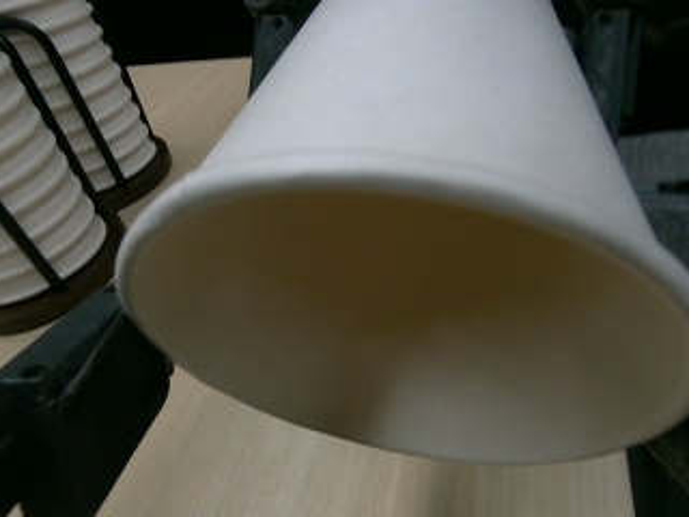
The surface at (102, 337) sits 0.070 m from the camera.
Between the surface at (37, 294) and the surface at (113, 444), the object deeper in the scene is the surface at (37, 294).
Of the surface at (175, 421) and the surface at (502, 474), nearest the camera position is the surface at (502, 474).
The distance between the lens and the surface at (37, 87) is 0.252 m.
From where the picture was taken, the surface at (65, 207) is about 0.252 m away.
